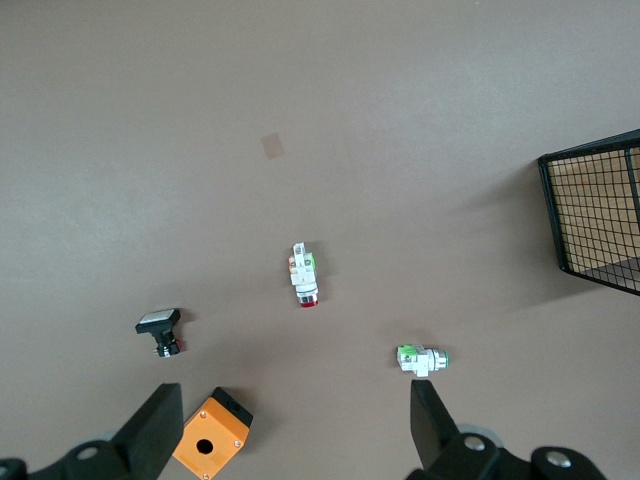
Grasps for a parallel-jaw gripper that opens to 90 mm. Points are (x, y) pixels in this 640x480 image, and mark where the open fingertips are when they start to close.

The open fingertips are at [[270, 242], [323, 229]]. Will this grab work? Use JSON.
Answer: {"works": false, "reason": "slips"}

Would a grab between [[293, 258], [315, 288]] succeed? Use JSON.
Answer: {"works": false, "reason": "too_narrow"}

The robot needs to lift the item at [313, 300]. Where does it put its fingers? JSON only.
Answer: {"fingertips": [[286, 276], [323, 270]]}

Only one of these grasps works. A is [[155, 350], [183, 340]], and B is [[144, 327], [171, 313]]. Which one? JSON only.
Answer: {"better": "A", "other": "finger_hits_object"}

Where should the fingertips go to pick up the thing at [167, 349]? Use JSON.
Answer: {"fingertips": [[148, 340], [188, 310]]}

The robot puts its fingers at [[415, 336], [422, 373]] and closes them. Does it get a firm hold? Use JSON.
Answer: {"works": true}

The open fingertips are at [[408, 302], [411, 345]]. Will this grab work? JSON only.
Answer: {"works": false, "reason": "finger_hits_object"}

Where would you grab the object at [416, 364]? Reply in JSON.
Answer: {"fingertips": [[415, 376], [416, 334]]}

